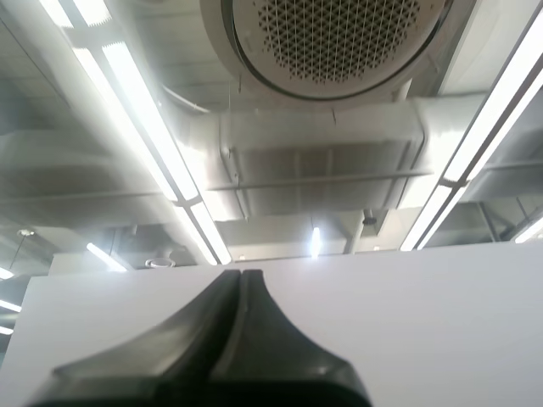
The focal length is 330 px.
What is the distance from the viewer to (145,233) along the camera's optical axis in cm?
314.9

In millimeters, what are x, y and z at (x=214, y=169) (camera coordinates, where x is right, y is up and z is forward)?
(-391, 207, 2041)

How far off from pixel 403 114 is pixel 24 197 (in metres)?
2.55

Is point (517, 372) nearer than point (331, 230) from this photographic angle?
Yes

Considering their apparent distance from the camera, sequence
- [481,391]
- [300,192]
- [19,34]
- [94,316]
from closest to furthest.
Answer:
[481,391], [94,316], [19,34], [300,192]

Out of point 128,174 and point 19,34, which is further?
point 128,174

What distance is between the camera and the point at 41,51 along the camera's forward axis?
156.7cm

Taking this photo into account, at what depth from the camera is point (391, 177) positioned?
2.16m

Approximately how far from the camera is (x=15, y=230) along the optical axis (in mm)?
2571

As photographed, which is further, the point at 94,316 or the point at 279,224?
the point at 279,224

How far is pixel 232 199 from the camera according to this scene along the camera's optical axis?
7.399 feet

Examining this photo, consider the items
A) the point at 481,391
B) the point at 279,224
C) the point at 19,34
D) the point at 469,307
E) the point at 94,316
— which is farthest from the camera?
the point at 279,224

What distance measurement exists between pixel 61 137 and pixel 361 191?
203.2 cm

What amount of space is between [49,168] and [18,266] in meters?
1.46

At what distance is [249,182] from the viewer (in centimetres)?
216.4

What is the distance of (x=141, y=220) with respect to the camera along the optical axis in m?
2.58

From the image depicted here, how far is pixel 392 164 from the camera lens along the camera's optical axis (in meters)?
2.08

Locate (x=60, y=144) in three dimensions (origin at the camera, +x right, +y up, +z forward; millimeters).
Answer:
(-1396, 374, 2104)

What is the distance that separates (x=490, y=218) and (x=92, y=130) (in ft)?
10.79

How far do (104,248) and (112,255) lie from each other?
0.10 metres

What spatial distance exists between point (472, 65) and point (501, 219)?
1773 mm

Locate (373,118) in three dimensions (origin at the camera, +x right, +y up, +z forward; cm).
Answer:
(58.5, 51.4, 200.5)

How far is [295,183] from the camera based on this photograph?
7.179 feet
